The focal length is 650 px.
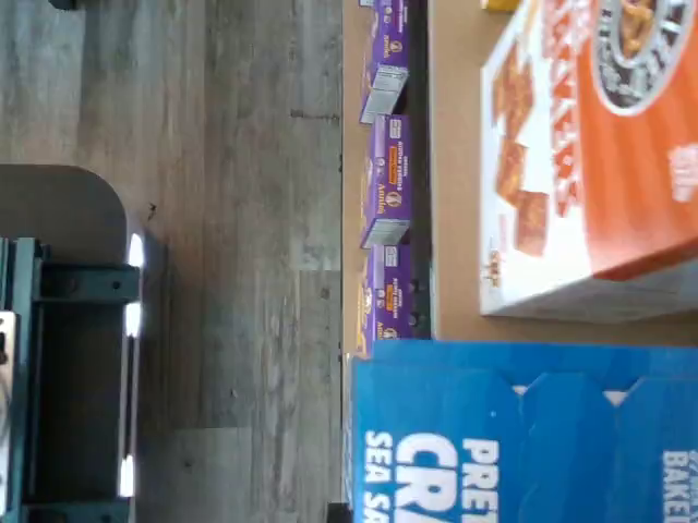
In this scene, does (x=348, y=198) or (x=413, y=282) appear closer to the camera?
(x=413, y=282)

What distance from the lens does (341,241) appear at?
105.0 centimetres

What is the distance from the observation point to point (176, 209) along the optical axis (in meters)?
1.069

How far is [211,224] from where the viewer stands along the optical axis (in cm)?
107.1

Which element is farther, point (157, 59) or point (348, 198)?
point (157, 59)

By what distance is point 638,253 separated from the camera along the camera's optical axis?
0.189 metres

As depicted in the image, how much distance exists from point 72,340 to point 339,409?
0.467 meters

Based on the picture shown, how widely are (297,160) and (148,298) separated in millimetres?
329

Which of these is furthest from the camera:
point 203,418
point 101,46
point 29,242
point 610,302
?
point 101,46

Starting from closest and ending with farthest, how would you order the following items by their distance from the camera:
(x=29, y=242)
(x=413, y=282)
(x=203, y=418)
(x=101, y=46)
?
1. (x=413, y=282)
2. (x=29, y=242)
3. (x=203, y=418)
4. (x=101, y=46)

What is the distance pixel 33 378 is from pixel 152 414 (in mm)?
385

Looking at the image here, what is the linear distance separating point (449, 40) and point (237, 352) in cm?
75.7

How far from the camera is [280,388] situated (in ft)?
3.410

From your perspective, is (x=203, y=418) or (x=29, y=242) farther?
(x=203, y=418)

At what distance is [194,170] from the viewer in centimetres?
108.2

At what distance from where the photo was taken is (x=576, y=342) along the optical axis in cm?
35.2

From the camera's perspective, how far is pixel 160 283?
3.435 feet

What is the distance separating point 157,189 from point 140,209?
44 mm

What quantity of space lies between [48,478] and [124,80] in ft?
2.244

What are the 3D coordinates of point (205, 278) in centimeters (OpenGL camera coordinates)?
(-24.5, -0.8, -105.6)

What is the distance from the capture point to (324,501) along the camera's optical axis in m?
1.017

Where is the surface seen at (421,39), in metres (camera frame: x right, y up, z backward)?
(0.038, 0.141, -0.398)

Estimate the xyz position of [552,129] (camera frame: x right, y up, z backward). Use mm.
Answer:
(74, 55, -251)
